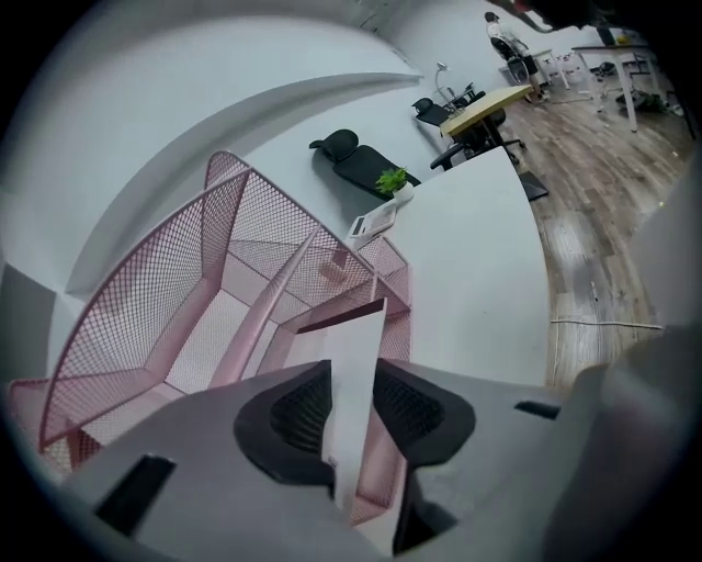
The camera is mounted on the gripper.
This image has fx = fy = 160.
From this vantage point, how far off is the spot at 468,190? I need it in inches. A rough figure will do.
~11 inches
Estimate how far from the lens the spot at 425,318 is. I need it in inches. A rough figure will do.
~8 inches
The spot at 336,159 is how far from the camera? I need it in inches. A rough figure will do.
~26 inches
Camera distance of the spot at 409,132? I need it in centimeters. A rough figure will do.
~136 centimeters
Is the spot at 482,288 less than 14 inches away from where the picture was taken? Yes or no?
Yes
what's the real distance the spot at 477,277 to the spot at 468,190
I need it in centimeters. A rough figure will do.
~22 centimeters
